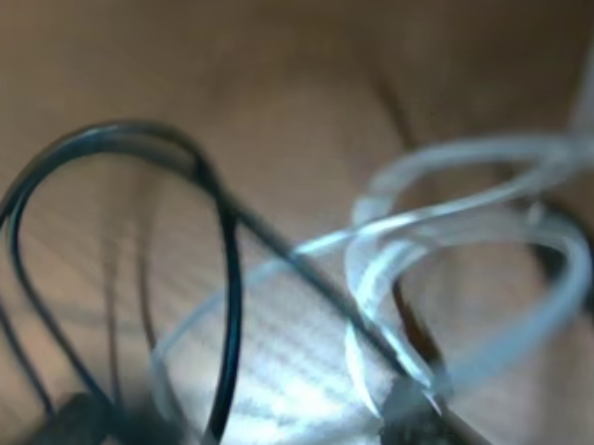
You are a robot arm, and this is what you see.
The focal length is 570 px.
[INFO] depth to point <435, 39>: 7.9 inches.
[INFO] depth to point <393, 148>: 8.1 inches.
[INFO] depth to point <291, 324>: 8.6 inches.
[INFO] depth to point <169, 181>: 9.5 inches.
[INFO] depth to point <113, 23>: 10.0 inches.
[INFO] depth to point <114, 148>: 9.9 inches.
